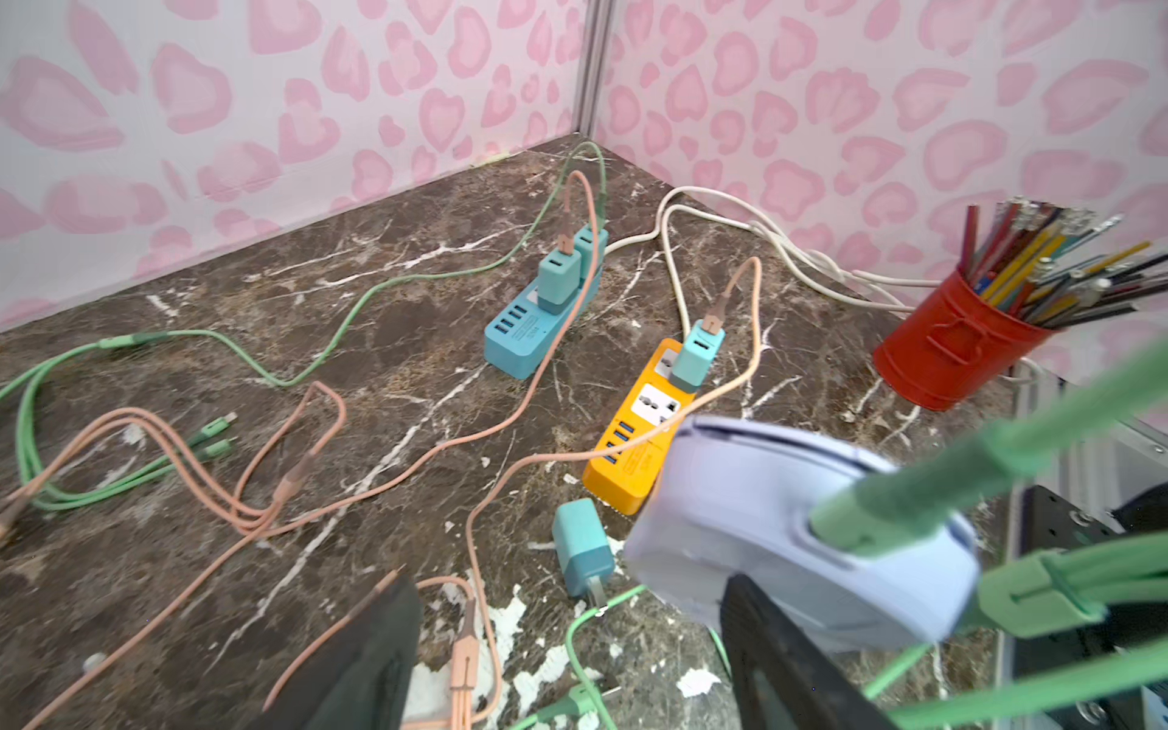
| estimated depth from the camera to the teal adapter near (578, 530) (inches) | 10.2 |
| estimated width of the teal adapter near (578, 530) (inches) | 1.3 |
